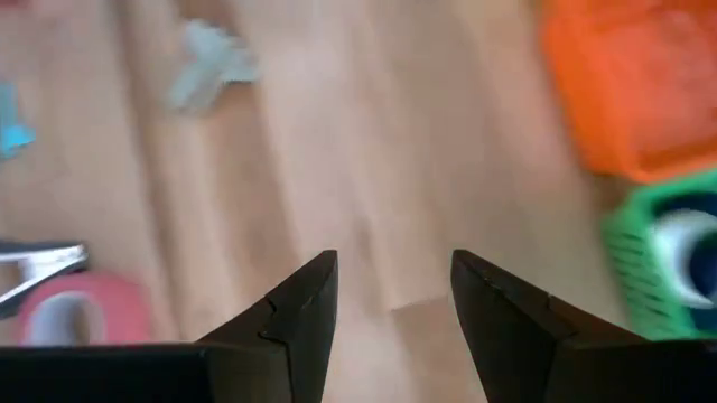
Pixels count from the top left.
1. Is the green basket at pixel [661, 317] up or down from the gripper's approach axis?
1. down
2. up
1. down
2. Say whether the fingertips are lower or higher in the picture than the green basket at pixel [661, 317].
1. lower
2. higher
2. higher
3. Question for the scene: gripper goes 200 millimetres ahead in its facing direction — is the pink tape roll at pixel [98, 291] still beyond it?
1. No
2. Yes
1. No
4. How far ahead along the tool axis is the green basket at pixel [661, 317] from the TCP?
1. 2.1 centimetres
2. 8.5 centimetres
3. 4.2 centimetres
3. 4.2 centimetres
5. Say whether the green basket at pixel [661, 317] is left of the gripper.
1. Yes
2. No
2. No
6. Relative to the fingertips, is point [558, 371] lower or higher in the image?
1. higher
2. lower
2. lower
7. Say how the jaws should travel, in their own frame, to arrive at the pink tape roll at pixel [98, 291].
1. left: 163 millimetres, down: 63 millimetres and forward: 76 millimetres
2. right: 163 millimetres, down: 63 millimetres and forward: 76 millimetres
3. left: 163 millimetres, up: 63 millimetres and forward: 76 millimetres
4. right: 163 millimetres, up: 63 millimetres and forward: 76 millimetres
1. left: 163 millimetres, down: 63 millimetres and forward: 76 millimetres
